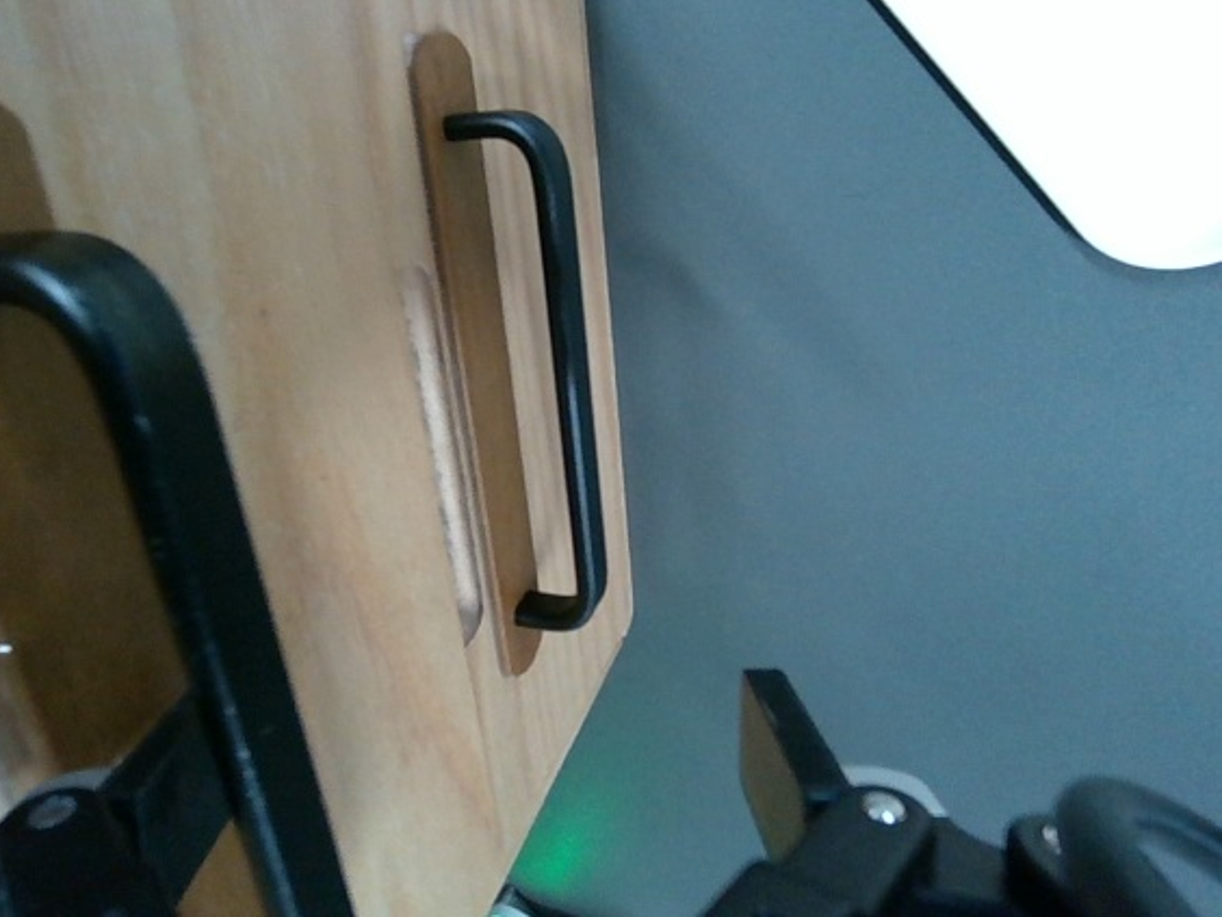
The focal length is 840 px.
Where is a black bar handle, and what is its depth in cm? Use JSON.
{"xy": [118, 315], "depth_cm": 9.9}
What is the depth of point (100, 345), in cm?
9.7
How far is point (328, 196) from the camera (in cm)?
18.5
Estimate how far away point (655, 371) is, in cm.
38.1
